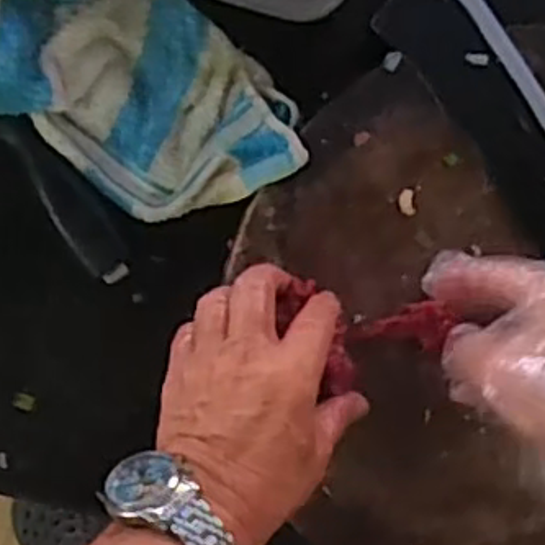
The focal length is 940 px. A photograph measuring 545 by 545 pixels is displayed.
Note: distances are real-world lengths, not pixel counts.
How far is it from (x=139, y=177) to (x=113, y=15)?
0.090 metres

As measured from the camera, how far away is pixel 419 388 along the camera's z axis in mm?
541

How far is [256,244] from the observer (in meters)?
0.529

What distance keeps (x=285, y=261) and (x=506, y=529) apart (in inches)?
7.97

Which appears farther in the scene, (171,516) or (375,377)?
(375,377)

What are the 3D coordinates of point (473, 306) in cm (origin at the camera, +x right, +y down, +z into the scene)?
(10.6, 1.9, 50.8)

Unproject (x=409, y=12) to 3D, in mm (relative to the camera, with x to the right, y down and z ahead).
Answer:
(74, -141, 535)

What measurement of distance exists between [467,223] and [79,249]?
0.222m

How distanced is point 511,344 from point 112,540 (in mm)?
209

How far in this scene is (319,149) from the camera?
1.734 feet

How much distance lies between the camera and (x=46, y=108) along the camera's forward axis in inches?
20.60

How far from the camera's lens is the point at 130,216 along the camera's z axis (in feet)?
1.780

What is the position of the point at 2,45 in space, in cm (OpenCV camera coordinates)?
(-14.4, -12.1, 50.7)

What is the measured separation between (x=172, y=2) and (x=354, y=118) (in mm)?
124

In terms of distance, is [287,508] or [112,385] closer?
[287,508]

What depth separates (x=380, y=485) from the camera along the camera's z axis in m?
0.546

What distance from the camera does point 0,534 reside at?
118.8 centimetres

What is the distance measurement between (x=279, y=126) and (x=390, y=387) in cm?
16.0

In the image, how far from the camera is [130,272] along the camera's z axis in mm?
546

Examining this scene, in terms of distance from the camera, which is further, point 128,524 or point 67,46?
point 67,46

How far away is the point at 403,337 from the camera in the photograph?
1.760 ft
